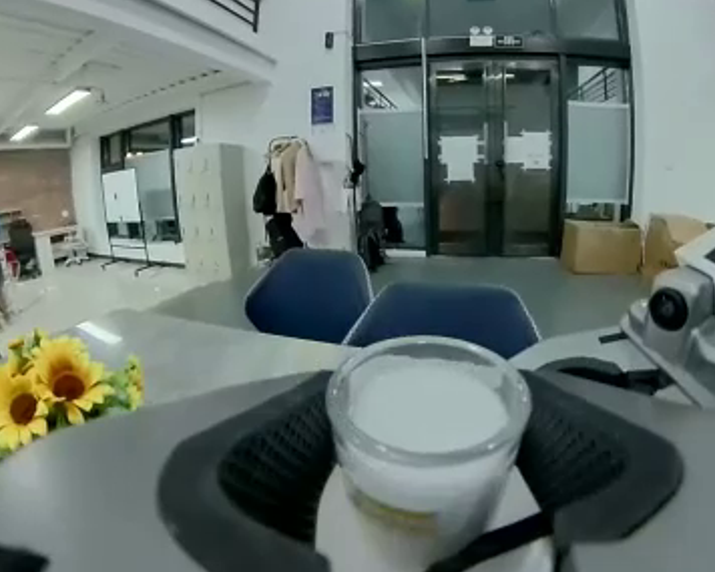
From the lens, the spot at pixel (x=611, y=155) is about 262 centimeters away.
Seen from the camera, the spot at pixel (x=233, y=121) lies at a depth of 378 centimeters.
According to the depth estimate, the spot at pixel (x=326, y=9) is 286 centimeters from the camera.
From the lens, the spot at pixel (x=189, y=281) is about 421 centimeters away.
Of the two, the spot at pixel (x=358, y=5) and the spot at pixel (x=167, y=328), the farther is the spot at pixel (x=358, y=5).
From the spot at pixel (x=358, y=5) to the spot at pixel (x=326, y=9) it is 50 centimeters.
